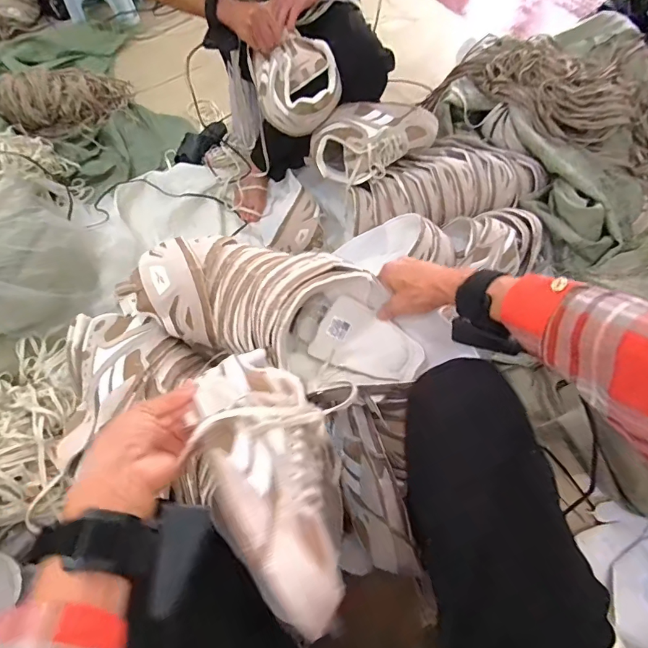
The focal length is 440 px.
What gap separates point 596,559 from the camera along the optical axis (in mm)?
702

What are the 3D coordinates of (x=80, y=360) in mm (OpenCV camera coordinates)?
(-305, 45, 550)

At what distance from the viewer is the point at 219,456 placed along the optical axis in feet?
1.153

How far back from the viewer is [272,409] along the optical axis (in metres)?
0.387

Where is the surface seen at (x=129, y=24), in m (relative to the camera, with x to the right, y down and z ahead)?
(-0.762, -1.173, 1.716)

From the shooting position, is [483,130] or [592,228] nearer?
[592,228]

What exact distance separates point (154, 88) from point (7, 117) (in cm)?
50.5

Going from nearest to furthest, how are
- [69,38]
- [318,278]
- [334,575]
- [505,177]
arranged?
1. [334,575]
2. [318,278]
3. [505,177]
4. [69,38]

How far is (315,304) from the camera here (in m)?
0.576

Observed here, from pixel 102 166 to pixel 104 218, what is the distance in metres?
0.296

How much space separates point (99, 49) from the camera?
163.5 cm

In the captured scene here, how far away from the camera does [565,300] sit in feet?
1.094

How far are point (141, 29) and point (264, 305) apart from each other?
1.767 metres

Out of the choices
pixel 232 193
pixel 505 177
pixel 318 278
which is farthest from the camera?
pixel 232 193

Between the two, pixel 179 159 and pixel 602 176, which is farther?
pixel 179 159

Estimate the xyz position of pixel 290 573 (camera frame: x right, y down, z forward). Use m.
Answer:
(-0.024, 0.181, 0.318)

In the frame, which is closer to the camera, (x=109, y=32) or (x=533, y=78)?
(x=533, y=78)

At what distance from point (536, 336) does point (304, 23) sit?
985mm

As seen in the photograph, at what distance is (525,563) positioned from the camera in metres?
0.421

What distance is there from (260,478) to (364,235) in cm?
70.3

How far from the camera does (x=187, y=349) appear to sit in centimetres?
59.6

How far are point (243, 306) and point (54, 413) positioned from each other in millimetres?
482

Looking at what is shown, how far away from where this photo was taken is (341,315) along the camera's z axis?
545 millimetres
